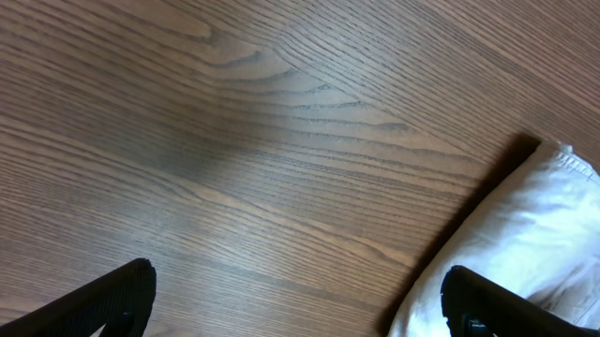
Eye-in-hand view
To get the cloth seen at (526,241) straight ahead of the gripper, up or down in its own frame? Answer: down
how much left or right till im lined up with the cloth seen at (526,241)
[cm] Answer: right: 22.5
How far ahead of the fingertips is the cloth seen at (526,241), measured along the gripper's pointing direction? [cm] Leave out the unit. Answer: 16.7
